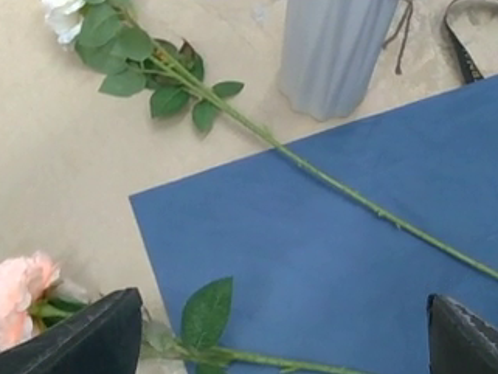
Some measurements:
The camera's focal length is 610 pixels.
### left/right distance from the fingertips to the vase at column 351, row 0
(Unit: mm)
Right by 34 mm

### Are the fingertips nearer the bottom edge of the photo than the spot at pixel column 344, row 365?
No

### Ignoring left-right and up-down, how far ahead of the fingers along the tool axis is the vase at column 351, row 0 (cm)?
Roughly 28.7 cm

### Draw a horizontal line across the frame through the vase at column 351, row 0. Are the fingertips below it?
Yes

